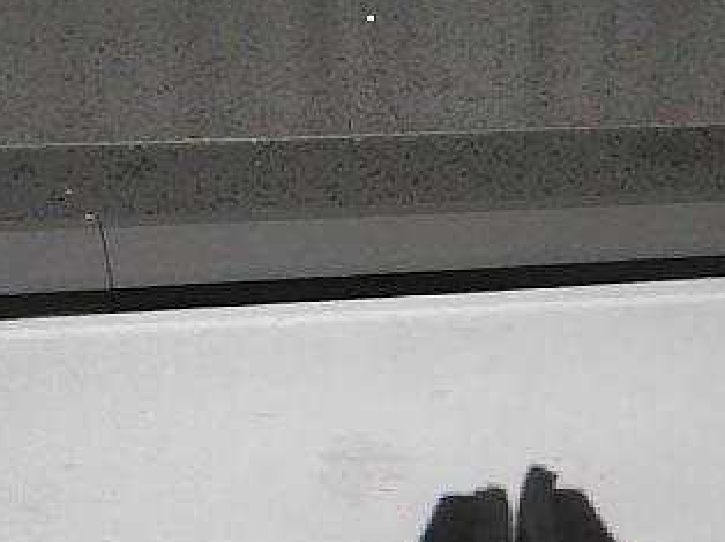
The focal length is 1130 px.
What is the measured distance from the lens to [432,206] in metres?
0.576

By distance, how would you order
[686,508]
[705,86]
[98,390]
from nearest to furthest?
1. [686,508]
2. [98,390]
3. [705,86]

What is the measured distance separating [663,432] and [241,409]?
19.5 centimetres

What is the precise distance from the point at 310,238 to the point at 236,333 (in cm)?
6.1

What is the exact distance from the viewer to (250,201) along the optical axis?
1.863ft

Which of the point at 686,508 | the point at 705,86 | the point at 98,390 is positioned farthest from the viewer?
the point at 705,86

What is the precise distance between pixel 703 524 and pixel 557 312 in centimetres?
16.2

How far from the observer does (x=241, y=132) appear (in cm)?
55.6

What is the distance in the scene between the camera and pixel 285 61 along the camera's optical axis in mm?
629

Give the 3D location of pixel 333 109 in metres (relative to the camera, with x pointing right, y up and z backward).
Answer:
(-0.014, 0.081, -0.576)

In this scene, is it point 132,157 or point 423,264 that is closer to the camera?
point 132,157

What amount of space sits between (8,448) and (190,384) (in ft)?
0.271

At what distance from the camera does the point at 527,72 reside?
608 mm

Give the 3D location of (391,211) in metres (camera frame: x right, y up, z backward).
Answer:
(0.015, 0.031, -0.583)

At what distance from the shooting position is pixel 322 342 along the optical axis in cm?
57.5

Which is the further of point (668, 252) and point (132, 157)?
point (668, 252)

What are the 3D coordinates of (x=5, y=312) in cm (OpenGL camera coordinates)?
(-18.1, -2.2, -61.2)

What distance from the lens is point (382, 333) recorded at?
578mm

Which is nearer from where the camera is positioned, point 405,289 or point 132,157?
point 132,157

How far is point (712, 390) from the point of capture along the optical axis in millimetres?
524

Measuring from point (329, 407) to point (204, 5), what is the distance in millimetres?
293

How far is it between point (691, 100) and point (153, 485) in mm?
322

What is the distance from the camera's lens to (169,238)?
0.592m
